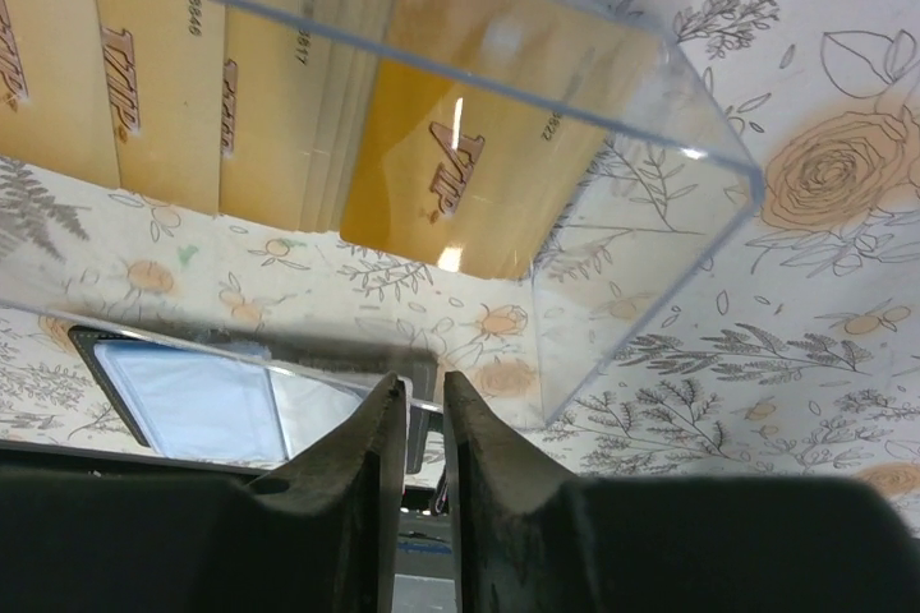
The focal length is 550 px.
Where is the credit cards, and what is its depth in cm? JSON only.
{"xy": [173, 116], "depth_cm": 15.0}
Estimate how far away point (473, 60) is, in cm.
13.7
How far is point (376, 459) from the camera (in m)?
0.087
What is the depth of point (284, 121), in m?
0.149
